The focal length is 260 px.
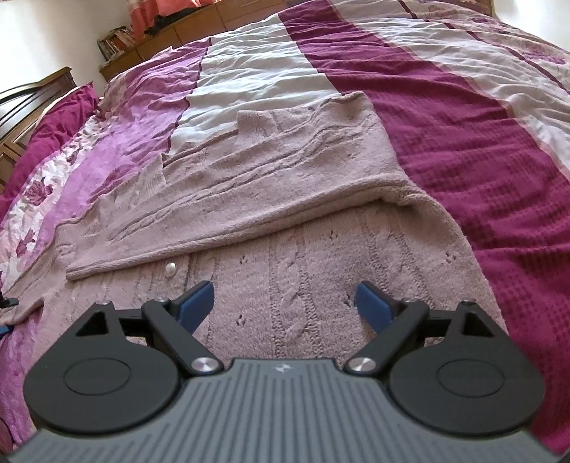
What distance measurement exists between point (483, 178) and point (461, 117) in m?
0.093

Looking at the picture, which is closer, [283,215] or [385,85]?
[283,215]

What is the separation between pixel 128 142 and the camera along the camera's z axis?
53.3 cm

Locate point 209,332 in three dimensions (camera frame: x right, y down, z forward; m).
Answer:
(-0.052, 0.075, 0.167)

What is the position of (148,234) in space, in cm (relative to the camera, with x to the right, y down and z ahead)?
(-14.7, 1.4, 26.2)

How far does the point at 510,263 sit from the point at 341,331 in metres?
0.123

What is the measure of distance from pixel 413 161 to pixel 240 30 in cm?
97.5

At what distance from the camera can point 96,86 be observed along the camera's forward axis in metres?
1.665

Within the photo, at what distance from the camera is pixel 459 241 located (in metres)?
0.141

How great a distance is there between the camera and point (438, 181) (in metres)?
0.194

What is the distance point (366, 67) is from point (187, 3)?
225.8cm

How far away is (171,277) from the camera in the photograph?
0.213m

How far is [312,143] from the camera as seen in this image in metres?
0.256

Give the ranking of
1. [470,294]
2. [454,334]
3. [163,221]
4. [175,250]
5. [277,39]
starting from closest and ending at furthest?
[454,334] → [470,294] → [175,250] → [163,221] → [277,39]

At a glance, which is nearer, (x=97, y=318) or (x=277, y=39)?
(x=97, y=318)

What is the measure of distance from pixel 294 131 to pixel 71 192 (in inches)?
22.23

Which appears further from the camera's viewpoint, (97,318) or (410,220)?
(410,220)

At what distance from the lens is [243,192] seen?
0.830ft

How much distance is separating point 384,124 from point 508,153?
14.0 cm

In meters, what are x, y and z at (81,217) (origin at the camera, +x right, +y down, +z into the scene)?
(-0.349, -0.008, 0.361)

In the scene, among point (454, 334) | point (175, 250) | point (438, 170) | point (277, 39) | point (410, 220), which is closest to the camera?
point (454, 334)

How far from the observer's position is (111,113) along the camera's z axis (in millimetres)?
898

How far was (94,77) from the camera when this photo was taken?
1.648 metres
